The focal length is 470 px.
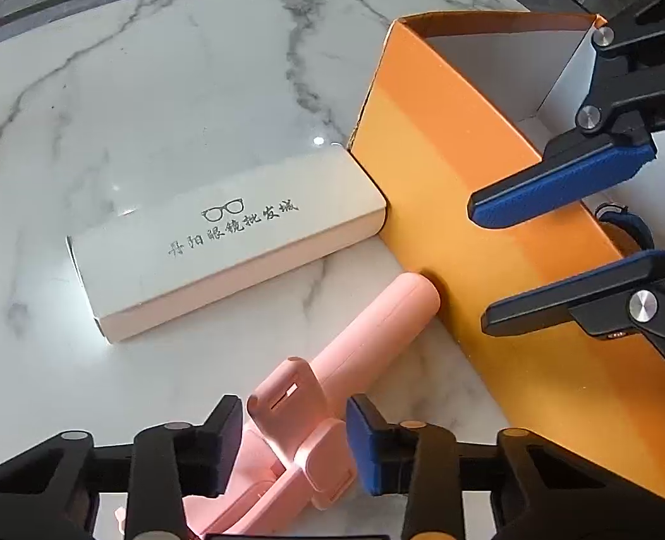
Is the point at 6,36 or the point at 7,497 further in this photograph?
the point at 6,36

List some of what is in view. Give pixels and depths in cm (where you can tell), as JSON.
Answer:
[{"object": "pink selfie stick", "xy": [351, 339]}, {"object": "orange box", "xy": [504, 250], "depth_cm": 17.9}, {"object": "marble table", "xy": [42, 137], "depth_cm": 21.1}, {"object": "white glasses case", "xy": [231, 245]}]

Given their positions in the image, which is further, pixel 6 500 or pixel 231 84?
pixel 231 84

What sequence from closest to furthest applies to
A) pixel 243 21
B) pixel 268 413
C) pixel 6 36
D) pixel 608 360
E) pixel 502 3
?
pixel 268 413, pixel 608 360, pixel 243 21, pixel 502 3, pixel 6 36

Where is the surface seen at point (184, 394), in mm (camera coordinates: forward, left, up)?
(161, 53, -45)

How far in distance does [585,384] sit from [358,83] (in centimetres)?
21.2

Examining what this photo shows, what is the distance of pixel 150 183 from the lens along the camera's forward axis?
8.16 inches

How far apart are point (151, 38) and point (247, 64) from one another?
2.88 inches

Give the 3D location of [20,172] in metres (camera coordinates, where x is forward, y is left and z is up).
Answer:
(0.197, 0.156, 0.051)

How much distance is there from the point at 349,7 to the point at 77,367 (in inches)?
12.60

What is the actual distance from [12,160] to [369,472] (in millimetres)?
227

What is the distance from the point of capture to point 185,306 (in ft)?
0.57

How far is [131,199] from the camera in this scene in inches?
7.90

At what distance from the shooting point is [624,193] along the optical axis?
29.3 cm

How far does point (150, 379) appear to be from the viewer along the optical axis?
0.16m

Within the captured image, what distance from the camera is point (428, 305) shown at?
195 mm

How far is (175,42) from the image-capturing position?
0.890 feet

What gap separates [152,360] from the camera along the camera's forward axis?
165mm
